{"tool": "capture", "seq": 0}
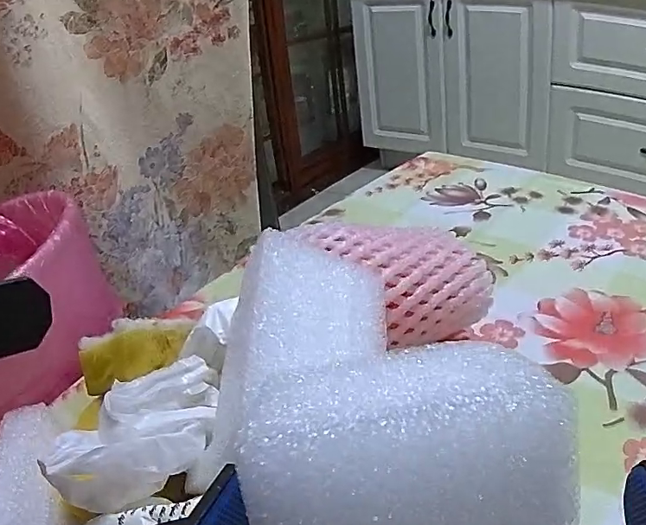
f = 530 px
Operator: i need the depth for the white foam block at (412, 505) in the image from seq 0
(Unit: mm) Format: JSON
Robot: {"estimate_mm": 81}
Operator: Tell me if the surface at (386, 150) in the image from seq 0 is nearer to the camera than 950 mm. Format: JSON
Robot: {"estimate": false}
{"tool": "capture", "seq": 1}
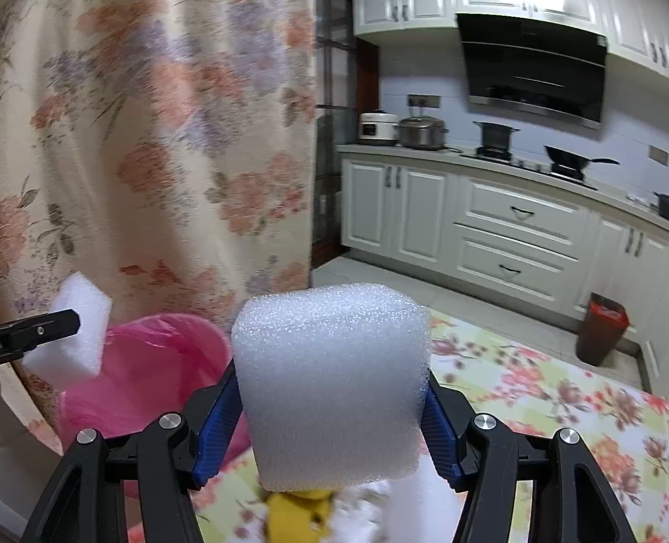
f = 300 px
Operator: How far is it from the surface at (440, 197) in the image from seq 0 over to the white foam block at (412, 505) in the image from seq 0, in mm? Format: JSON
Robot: {"estimate_mm": 375}
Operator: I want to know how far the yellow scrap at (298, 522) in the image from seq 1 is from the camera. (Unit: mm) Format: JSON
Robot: {"estimate_mm": 186}
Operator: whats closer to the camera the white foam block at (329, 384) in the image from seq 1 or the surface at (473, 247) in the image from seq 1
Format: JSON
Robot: {"estimate": "white foam block at (329, 384) in the image from seq 1"}
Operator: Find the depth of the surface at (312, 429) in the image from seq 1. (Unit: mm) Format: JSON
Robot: {"estimate_mm": 85}
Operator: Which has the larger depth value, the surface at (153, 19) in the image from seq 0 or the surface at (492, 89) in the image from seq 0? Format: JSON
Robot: {"estimate": "surface at (492, 89) in the image from seq 0"}
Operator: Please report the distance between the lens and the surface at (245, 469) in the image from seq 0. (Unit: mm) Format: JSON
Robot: {"estimate_mm": 87}
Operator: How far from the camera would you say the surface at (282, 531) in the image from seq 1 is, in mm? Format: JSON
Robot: {"estimate_mm": 177}
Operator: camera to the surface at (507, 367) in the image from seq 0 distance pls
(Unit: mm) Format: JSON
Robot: {"estimate_mm": 91}
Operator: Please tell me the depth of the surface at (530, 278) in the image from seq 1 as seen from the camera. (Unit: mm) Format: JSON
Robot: {"estimate_mm": 1385}
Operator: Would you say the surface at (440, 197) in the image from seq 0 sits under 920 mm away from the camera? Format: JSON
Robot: {"estimate": true}
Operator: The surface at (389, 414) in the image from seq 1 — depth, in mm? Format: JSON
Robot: {"estimate_mm": 89}
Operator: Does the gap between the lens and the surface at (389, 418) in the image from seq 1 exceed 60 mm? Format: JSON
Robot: {"estimate": true}
